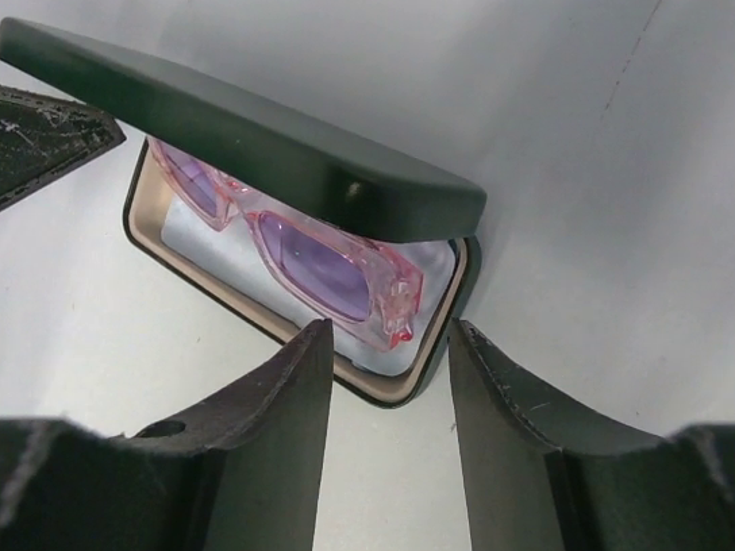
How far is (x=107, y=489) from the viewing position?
42mm

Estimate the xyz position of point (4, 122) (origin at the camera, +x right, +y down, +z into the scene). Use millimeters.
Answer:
(-118, -50, 176)

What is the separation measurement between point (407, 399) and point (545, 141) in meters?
0.096

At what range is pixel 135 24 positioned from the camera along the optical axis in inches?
10.53

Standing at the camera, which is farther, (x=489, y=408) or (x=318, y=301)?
(x=318, y=301)

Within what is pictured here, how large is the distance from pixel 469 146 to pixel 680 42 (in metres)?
0.069

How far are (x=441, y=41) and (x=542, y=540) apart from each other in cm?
17.0

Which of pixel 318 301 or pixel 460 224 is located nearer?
pixel 460 224

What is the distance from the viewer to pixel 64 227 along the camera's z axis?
0.982 feet

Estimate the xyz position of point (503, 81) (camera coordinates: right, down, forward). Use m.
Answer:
(0.046, -0.065, 0.174)

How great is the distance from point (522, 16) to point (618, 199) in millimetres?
69

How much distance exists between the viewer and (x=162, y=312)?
25.8cm

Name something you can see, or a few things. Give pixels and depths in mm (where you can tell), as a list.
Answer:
- pale blue cloth [430, 266]: 175 mm
- black case [446, 313]
- lid [226, 134]: 123 mm

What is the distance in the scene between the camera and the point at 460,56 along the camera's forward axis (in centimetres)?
18.2

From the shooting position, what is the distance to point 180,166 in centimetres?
22.0

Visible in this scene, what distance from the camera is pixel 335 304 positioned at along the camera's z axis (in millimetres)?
187

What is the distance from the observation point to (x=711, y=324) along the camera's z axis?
144 mm

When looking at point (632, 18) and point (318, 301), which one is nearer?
point (632, 18)
